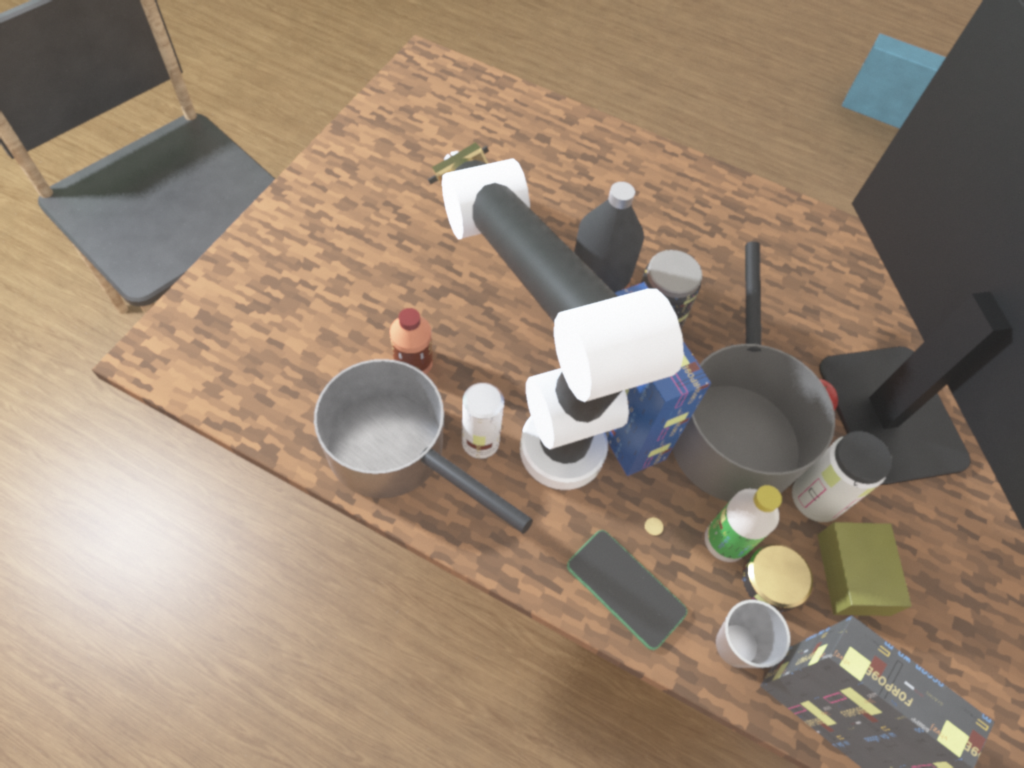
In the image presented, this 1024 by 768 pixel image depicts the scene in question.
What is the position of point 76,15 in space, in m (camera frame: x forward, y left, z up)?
(1.530, 0.872, 0.738)

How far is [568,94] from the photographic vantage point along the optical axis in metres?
2.686

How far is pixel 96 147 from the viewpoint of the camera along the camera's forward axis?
2.424 m

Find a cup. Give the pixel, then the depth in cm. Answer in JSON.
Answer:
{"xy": [753, 636], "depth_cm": 99.3}

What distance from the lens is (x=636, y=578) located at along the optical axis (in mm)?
1016

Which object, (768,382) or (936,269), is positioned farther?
(768,382)

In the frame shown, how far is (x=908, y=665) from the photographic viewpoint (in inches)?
31.07

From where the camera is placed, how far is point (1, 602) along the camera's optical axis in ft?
5.688

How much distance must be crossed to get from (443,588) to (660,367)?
47.32 inches

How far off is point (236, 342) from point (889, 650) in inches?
37.61

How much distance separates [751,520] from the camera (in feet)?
3.069

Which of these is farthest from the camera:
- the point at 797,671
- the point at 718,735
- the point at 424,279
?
the point at 718,735

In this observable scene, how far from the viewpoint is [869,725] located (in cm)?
83.3

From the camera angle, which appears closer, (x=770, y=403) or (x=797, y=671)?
(x=797, y=671)

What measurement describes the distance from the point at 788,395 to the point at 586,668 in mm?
914

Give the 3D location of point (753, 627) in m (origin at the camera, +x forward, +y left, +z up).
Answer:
(0.985, -0.311, -0.314)

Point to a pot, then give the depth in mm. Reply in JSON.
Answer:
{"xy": [754, 412], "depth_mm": 1157}

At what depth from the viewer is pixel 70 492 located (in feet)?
6.133

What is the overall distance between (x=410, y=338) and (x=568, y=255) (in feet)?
0.970
